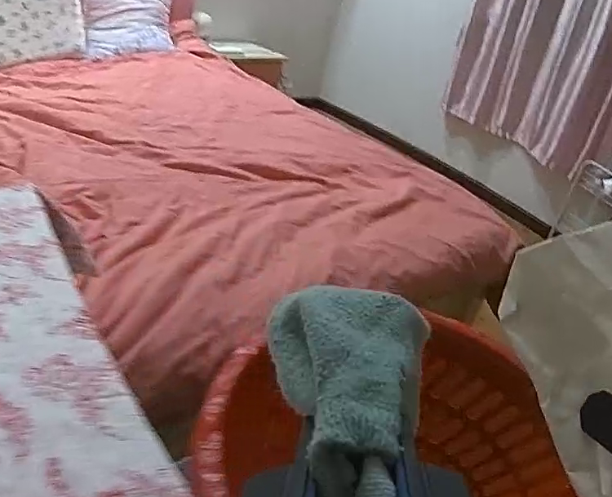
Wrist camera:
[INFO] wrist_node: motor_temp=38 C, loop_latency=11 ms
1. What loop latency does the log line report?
11 ms
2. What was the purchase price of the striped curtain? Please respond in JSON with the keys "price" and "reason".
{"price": null, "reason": "The purchase price cannot be determined from the photo."}
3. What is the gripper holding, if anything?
A grey-green fuzzy cloth item
4. farther from camera: point 581,357 or point 458,139?
Point 458,139.
5. Does point 440,81 fall at a range of less than 2 metres from the camera?
No.
6. Is the camera more than 2 metres away from the red-covered bed near 196,172?
No.
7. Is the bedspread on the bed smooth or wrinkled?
Slightly wrinkled
8. closer to camera: point 0,81 or point 351,285?
Point 351,285.
